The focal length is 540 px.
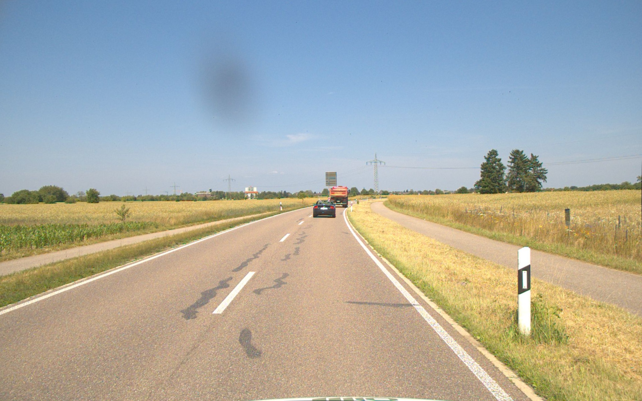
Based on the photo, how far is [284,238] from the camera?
67.2ft

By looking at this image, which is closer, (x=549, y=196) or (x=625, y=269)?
(x=625, y=269)

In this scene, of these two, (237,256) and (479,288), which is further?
(237,256)

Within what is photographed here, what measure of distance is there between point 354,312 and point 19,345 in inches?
157

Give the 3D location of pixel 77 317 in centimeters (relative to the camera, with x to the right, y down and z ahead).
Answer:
(-317, 146, 688)

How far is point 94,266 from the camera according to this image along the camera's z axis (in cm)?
1190

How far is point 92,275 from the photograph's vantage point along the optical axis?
10.7 m

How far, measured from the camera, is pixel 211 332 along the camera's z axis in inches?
241

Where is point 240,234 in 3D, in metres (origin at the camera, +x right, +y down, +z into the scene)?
(-3.56, 1.47, 22.40)

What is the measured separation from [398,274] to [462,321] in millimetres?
4290

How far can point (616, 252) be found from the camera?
16.4 meters

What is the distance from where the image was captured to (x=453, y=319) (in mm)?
7061

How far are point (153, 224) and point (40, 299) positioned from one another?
30793 mm

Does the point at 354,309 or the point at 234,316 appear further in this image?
the point at 354,309

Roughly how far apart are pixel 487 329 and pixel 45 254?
18610mm

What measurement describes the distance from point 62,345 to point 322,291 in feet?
14.1

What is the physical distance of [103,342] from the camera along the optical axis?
572cm

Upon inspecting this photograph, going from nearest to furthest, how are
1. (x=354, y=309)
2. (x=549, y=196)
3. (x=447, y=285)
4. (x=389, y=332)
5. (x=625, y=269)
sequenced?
(x=389, y=332) → (x=354, y=309) → (x=447, y=285) → (x=625, y=269) → (x=549, y=196)

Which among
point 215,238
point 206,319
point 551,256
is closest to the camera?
point 206,319

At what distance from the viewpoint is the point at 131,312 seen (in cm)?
721

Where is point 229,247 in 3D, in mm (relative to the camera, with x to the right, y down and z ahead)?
(-2976, 1466, 16604)

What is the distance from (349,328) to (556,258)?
1192 centimetres

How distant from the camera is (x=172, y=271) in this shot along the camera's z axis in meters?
11.1
